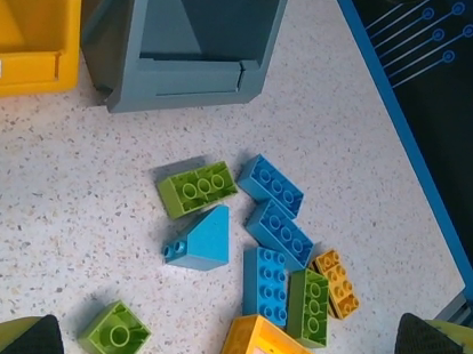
Looking through the wrist camera, on which side of the gripper would you find the green brick @ column 114, row 334: right or left? -> left
Right or left: which direction should I push the green brick @ column 114, row 334 to close its gap with the photo's centre line? -> right
